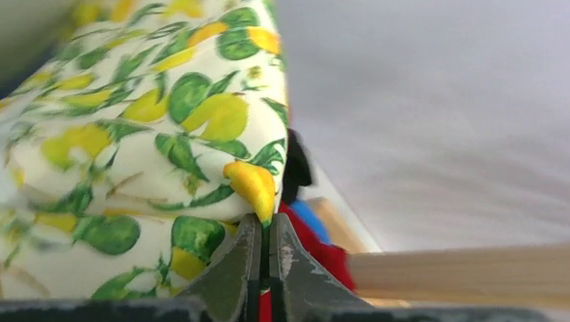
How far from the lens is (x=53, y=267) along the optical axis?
0.422 ft

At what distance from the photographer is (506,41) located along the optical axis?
1.378 ft

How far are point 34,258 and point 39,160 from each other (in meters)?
0.037

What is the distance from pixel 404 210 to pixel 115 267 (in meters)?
0.560

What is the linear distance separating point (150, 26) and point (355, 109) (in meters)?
0.390

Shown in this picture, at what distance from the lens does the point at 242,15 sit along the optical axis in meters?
0.193

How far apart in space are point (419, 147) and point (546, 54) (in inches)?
7.20

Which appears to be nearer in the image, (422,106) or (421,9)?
(421,9)

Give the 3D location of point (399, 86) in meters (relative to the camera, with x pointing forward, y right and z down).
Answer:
(0.509, 0.137, -0.089)

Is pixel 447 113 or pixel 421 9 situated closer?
pixel 421 9

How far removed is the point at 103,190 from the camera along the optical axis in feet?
0.466

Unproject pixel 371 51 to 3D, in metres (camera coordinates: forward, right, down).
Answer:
(0.499, 0.101, -0.128)

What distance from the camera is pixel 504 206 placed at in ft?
1.787

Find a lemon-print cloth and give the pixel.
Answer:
(146, 128)

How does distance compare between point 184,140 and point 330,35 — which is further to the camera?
point 330,35

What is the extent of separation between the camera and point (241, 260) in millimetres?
96

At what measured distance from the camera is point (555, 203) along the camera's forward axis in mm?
507

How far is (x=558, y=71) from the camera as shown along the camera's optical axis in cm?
41.4
